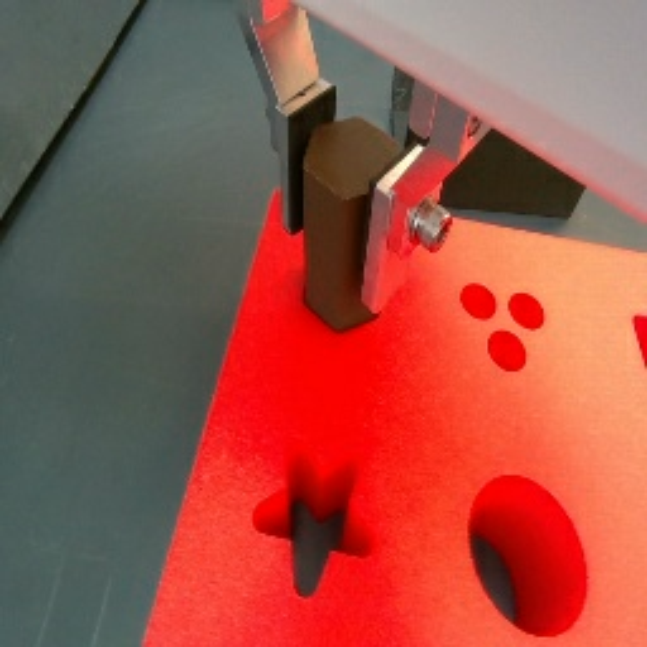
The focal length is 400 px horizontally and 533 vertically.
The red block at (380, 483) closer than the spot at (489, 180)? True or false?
True.

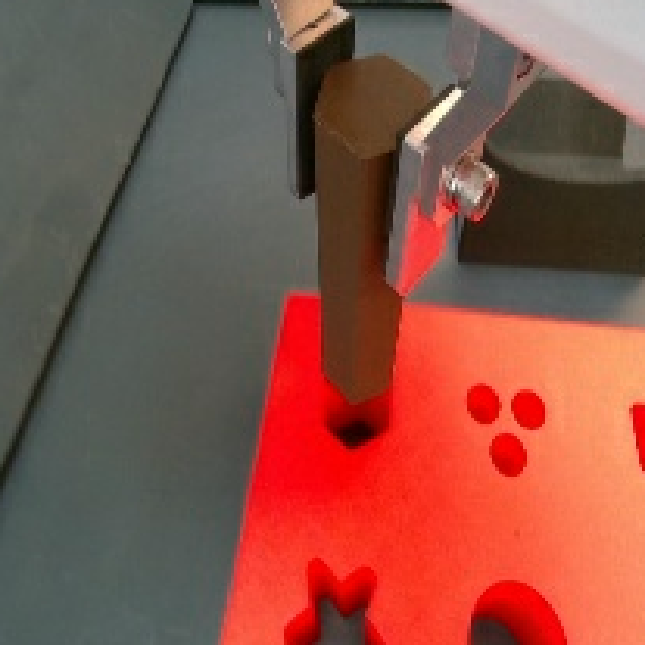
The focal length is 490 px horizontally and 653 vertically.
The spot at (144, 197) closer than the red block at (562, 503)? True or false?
False.

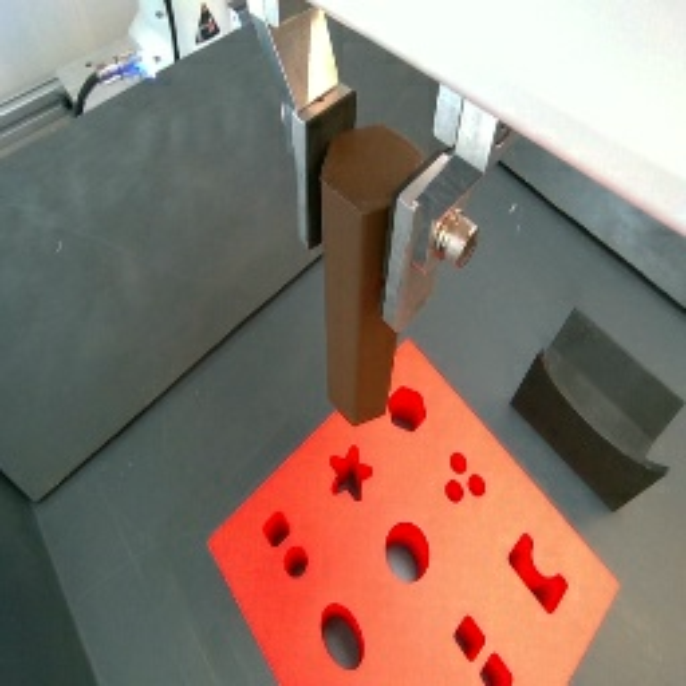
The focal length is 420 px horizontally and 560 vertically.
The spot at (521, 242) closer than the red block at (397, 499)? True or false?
False.

